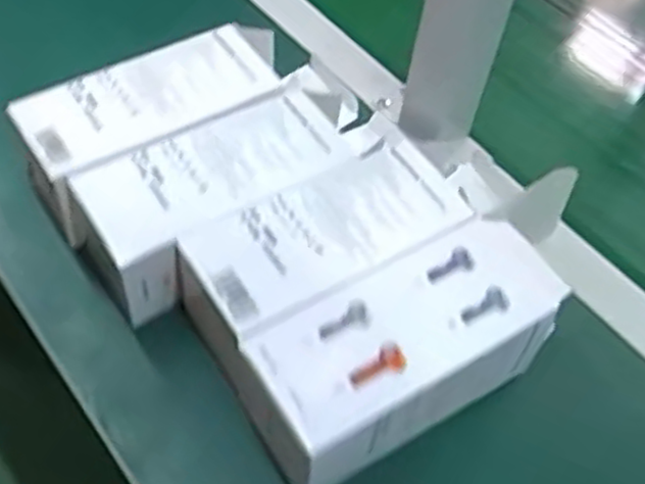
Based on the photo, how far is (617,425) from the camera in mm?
505

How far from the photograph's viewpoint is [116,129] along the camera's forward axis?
472 mm

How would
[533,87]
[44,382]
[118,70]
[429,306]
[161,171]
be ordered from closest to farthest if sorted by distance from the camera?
[429,306] → [161,171] → [118,70] → [533,87] → [44,382]

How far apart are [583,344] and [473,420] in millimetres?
108

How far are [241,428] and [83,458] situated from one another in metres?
0.71

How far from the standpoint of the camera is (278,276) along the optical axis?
0.41 metres

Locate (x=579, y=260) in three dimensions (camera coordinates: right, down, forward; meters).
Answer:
(0.175, 0.013, 0.523)

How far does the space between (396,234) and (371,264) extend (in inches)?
1.02

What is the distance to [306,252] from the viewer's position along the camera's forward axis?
426 millimetres

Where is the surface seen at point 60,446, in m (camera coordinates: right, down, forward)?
(-0.445, 0.348, 1.285)

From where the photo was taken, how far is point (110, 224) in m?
0.42

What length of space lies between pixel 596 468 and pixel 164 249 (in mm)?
334

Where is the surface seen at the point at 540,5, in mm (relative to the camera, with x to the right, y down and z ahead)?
(202, -219, 710)

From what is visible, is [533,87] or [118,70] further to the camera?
[533,87]

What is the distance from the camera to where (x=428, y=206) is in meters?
0.45

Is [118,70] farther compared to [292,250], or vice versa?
[118,70]

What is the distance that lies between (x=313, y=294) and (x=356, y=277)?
0.03 m

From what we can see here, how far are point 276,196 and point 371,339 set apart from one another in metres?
0.11

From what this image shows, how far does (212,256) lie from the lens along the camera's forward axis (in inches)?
16.45

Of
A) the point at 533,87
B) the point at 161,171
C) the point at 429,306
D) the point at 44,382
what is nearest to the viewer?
the point at 429,306

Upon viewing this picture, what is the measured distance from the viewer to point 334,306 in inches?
15.92

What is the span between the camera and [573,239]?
0.53 m
